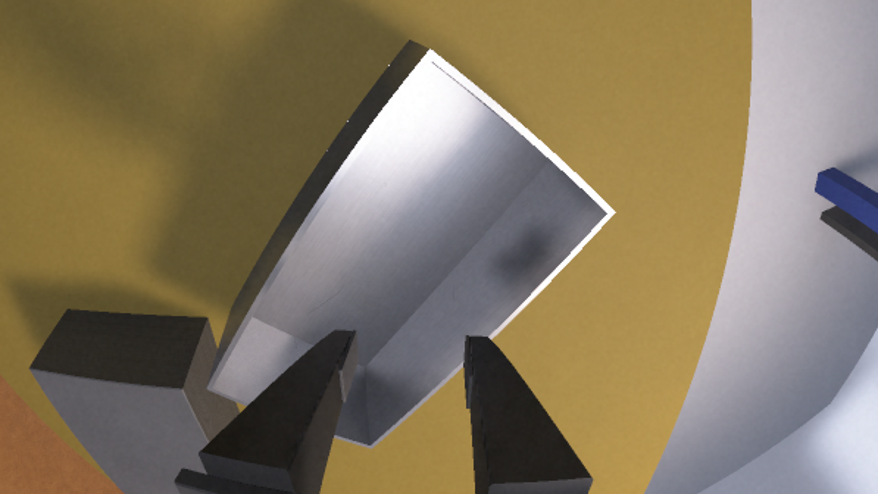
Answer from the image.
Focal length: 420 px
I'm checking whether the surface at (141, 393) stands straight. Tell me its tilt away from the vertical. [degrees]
88
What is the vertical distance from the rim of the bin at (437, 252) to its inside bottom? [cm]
6.9
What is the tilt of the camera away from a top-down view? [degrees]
33
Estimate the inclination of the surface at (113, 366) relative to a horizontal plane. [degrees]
90
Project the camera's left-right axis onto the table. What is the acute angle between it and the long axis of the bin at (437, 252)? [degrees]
51
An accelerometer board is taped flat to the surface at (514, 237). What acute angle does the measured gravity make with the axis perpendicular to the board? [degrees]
90
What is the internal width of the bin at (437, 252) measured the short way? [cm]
10.3
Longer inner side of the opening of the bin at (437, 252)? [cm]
19.4
